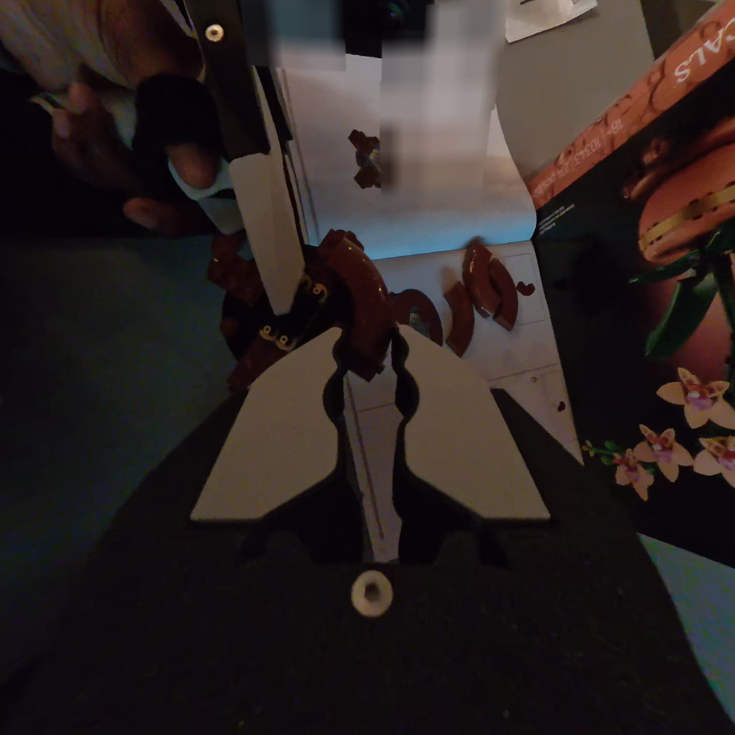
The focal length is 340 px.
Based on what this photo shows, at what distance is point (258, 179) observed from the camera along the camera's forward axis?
0.12m

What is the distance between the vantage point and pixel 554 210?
24.4 centimetres

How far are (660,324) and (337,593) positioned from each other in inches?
8.86

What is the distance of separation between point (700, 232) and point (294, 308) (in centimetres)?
19.9

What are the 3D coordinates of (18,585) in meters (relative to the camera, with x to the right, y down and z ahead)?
(-0.176, 0.110, 0.181)

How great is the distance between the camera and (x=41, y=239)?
0.647 ft

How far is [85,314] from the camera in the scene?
0.20 metres

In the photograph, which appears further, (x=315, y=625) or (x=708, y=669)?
(x=708, y=669)

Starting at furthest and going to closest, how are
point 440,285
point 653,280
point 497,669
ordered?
point 440,285 > point 653,280 > point 497,669

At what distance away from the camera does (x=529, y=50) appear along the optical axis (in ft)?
0.95

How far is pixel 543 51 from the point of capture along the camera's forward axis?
292 mm

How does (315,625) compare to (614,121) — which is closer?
(315,625)

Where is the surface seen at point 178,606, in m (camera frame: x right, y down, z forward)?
(-0.026, 0.033, 0.050)

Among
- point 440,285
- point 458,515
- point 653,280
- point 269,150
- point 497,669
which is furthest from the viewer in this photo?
point 440,285

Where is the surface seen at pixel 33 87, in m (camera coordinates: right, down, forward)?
(-0.179, -0.150, 0.183)

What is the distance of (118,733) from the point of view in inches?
1.57

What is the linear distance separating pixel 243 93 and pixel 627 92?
21.0 cm

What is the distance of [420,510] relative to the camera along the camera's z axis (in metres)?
0.07

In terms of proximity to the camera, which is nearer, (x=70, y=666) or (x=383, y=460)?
(x=70, y=666)

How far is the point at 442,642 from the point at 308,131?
283mm

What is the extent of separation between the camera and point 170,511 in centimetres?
6.6

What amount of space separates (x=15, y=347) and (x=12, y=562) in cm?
11.1

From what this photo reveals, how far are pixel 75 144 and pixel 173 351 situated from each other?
4.15 inches
